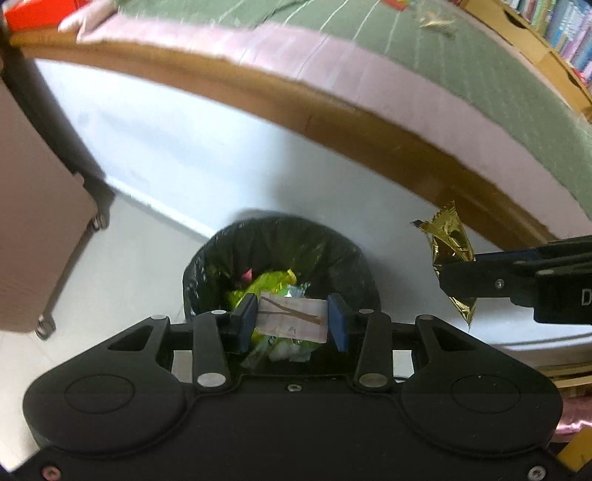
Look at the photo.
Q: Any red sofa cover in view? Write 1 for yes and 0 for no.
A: 0
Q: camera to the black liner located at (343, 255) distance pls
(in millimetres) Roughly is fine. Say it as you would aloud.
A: Four hundred thirty millimetres.
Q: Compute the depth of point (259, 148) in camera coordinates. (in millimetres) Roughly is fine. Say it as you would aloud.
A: Three hundred three millimetres.
